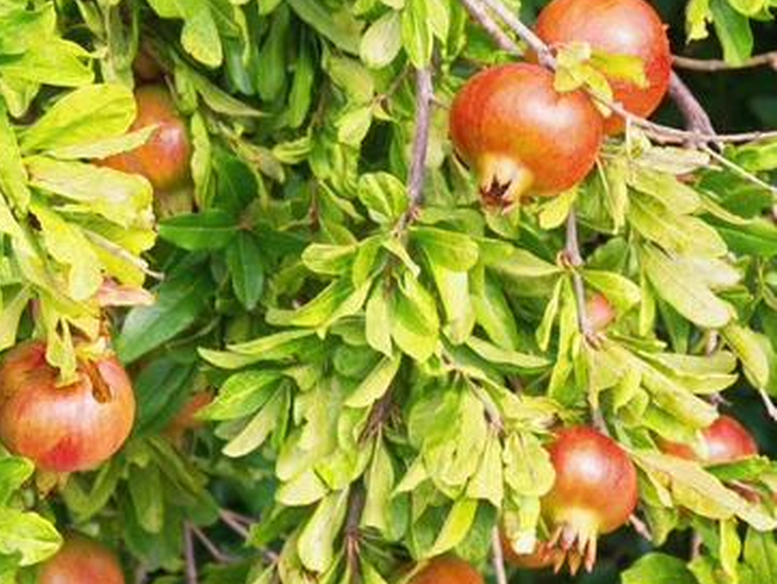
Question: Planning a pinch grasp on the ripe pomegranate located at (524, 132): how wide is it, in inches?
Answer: About 3.3 inches

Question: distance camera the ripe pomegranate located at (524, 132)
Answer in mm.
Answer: About 1392 millimeters

